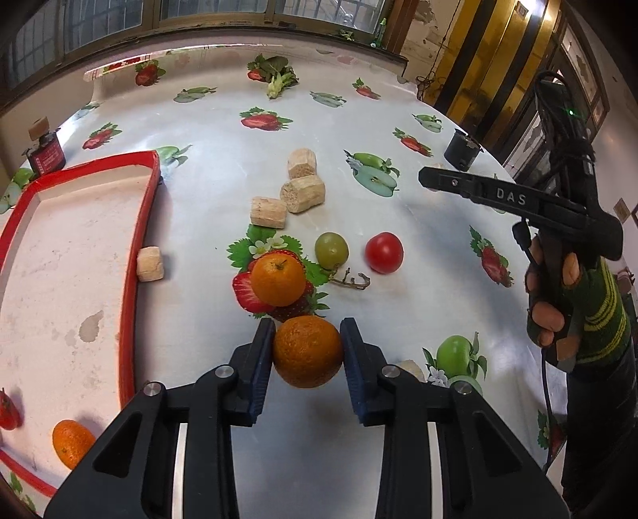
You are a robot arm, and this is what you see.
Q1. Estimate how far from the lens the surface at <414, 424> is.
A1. About 5.3 cm.

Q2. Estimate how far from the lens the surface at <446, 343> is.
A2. About 17.4 cm.

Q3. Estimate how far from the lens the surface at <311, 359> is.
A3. About 9.9 cm.

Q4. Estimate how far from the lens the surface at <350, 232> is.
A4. About 21.8 cm.

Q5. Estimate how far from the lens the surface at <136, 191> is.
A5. About 19.5 cm.

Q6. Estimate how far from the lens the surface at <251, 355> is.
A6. About 9.0 cm.

